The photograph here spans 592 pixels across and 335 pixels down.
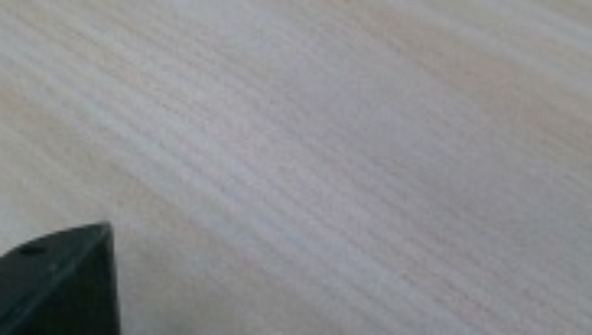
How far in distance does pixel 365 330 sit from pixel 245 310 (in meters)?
0.018

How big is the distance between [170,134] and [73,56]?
2.6 centimetres

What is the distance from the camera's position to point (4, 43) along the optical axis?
13.6 cm

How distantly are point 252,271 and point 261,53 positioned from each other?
4.2cm

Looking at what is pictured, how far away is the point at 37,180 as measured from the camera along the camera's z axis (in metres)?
0.120

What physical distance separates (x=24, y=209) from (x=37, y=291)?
53 millimetres

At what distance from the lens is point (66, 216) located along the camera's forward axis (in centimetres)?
11.6

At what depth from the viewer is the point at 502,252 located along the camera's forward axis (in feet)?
0.351

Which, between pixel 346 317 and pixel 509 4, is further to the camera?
pixel 509 4

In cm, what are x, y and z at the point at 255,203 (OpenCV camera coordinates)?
(-0.6, 0.6, 11.5)

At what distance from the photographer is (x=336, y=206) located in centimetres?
11.3

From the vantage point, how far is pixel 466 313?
0.102 m

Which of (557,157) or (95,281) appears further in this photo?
(557,157)

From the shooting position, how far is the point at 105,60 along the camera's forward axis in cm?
13.2

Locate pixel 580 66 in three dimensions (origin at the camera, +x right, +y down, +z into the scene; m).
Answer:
(0.051, -0.018, 0.124)

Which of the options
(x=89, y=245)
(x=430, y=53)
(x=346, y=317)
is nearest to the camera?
(x=89, y=245)

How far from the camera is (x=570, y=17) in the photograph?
5.10 inches

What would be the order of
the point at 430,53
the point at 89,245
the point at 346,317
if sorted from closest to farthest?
the point at 89,245 < the point at 346,317 < the point at 430,53

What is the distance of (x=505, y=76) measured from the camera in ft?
0.406

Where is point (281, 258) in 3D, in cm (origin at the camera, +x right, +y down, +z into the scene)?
(-0.2, 1.4, 11.0)

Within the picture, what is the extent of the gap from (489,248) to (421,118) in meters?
0.026

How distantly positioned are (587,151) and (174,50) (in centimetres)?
7.5

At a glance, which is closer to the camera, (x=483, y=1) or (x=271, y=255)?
(x=271, y=255)
